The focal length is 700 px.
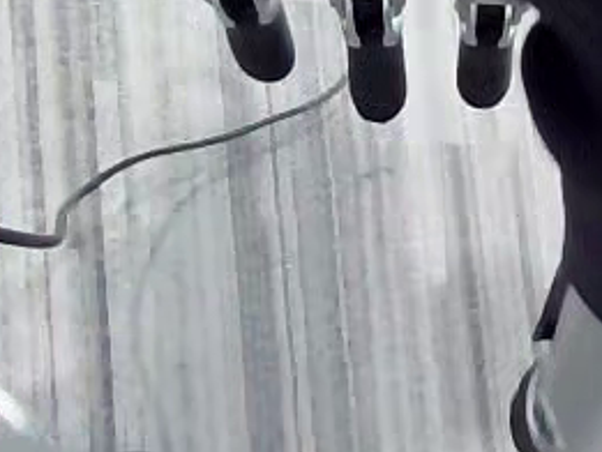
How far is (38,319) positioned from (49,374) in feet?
0.136

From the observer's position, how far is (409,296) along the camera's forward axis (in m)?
0.637

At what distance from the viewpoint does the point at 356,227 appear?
0.633 metres

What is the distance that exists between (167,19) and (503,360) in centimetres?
42.7

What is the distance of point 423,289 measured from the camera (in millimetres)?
641

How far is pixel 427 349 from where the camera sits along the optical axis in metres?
0.636

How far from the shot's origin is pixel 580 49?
69mm

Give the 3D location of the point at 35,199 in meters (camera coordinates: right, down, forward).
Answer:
(-0.190, -0.020, 0.582)

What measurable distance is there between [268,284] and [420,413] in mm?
179

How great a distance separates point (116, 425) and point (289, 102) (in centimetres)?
29.1

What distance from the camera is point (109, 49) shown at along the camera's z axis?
0.607m

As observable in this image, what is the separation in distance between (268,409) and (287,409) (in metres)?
0.015

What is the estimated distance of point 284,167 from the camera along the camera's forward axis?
625 millimetres

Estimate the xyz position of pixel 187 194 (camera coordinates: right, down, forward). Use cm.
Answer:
(-8.8, -2.5, 60.5)

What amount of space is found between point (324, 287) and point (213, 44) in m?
0.227

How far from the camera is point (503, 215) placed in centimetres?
66.7

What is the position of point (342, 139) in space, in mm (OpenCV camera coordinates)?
(38, -78, 639)

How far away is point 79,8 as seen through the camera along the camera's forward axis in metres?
0.607
